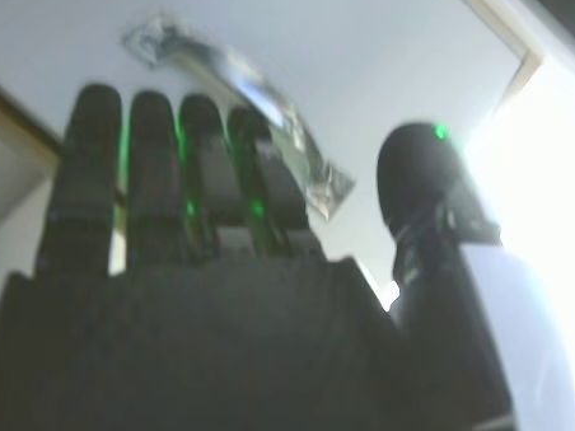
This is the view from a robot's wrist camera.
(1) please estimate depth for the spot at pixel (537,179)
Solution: about 56 centimetres
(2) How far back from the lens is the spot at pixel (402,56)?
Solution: about 27 centimetres
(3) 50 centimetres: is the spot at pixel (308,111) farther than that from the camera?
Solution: no
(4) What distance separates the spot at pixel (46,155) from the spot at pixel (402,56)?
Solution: about 22 centimetres
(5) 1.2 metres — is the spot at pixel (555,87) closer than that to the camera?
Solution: yes
